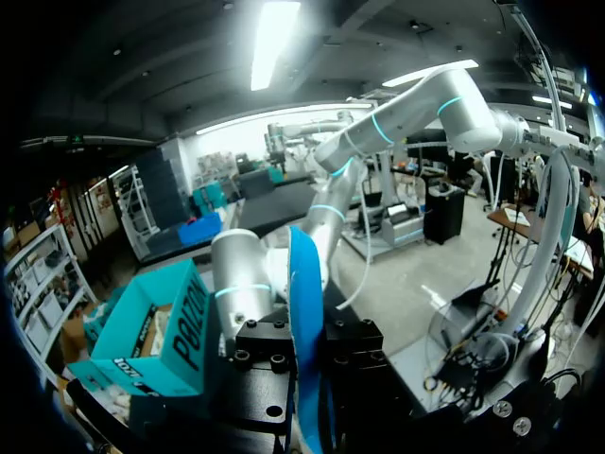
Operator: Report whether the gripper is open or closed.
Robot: Closed, gripping something
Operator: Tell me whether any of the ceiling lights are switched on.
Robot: Yes, they are on.
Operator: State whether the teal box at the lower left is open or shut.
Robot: Open
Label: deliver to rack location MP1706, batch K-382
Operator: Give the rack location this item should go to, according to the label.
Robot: The item should go to rack location MP1706.
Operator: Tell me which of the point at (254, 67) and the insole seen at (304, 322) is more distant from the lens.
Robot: The point at (254, 67).
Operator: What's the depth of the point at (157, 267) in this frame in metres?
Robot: 1.12 metres.
